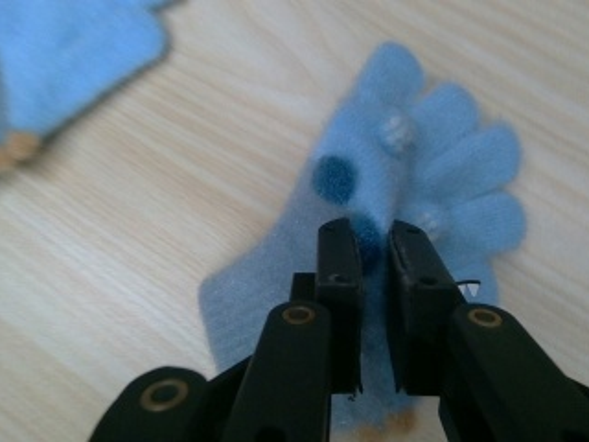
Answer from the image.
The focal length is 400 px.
nearer the camera? pixel 376,378 or pixel 188,201
Answer in a sentence.
Answer: It looks like pixel 376,378 is nearer.
What is the distance between the camera and pixel 457,183? Tell me briefly.
Answer: Somewhere near 10 cm.
I'd like the distance from the camera to pixel 381,85. Tell me briefly.
Answer: 10 cm from the camera.
what is distance of pixel 339,255 to the camera
Tell me briefly.
Answer: Roughly 8 cm from the viewpoint.
Need depth of pixel 243,96 from the camera. Tell me briefly.
Answer: Close to 15 cm.
At what distance from the camera does pixel 389,105 appear? Answer in a sentence.
Answer: Pixel 389,105 sits about 10 cm away.
I need the actual distance from pixel 457,183 to pixel 376,378, not the on-screen one. Tell me briefly.
Answer: About 5 cm apart.
What's the length of the vector from pixel 243,96 to pixel 389,105? Answer in a sentence.
Answer: It's about 7 cm.
